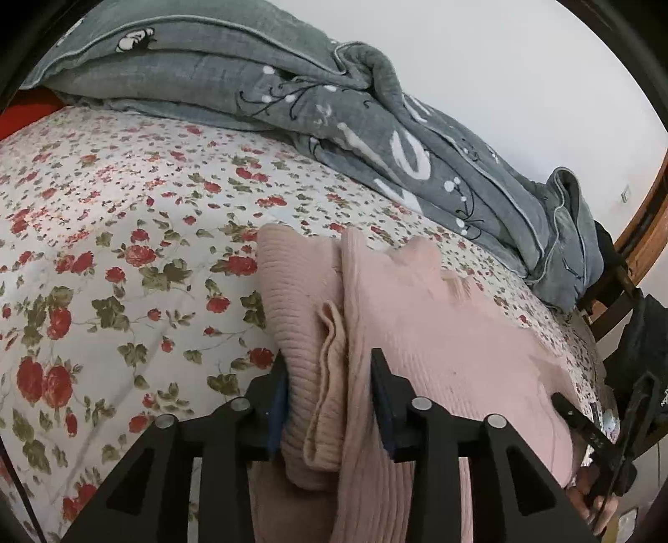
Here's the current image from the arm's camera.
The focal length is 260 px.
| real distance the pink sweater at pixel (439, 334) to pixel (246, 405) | 0.165 m |
